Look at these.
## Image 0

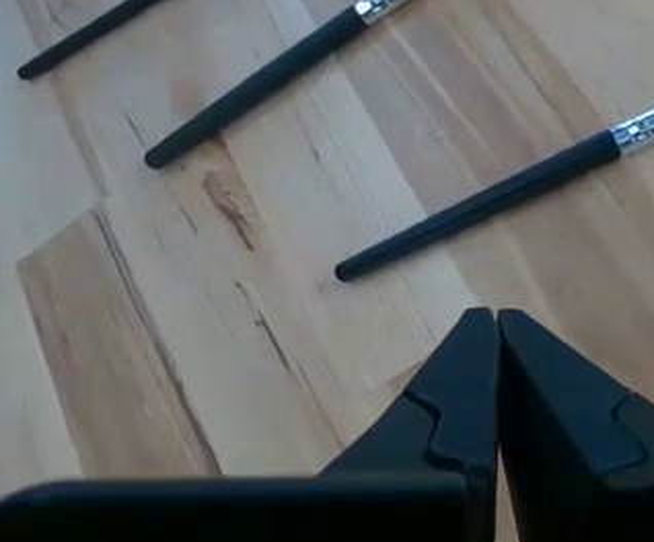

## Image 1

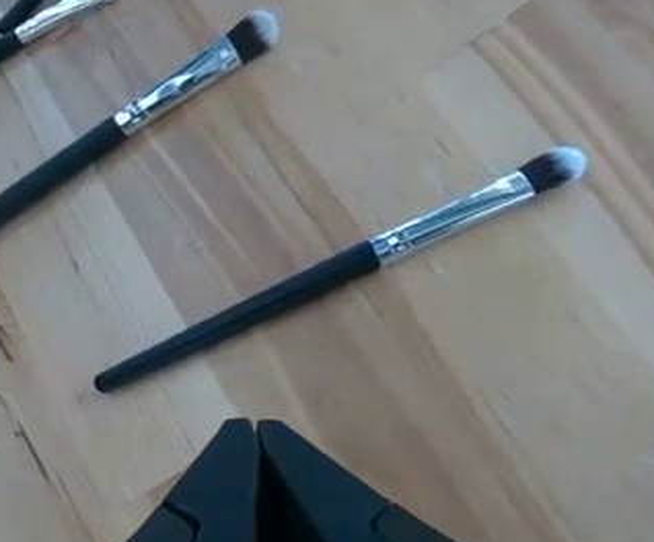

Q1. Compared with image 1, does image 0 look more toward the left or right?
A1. left

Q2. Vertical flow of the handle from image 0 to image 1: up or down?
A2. down

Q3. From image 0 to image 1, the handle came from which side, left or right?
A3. right

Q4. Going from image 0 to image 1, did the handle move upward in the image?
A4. no

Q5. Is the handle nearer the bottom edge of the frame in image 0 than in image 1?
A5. no

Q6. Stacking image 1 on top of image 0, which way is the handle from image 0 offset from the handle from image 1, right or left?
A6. right

